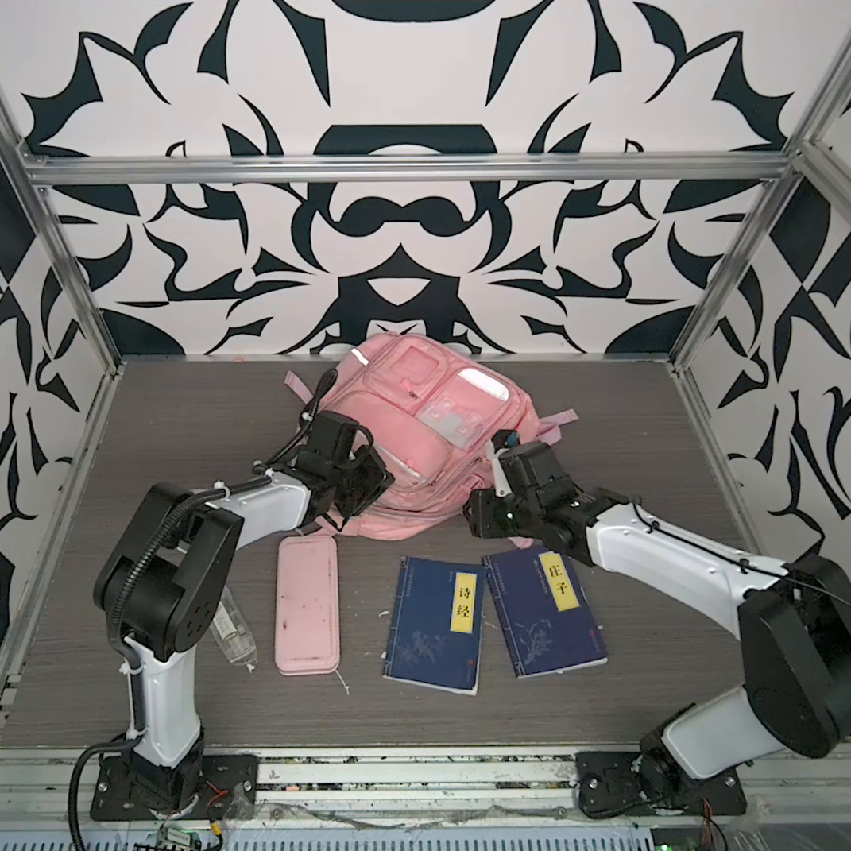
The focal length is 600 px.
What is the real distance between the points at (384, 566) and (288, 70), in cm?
74.8
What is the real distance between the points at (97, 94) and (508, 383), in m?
0.816
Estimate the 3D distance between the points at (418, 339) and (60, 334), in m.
0.674
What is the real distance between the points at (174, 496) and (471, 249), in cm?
76.2
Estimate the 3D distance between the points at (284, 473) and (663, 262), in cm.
84.1
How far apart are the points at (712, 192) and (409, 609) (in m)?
0.849
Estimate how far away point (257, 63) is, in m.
0.853
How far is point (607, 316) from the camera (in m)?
1.217
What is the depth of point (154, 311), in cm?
119.5
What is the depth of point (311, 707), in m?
0.822
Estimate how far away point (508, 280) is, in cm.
114.3
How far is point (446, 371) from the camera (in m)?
1.156
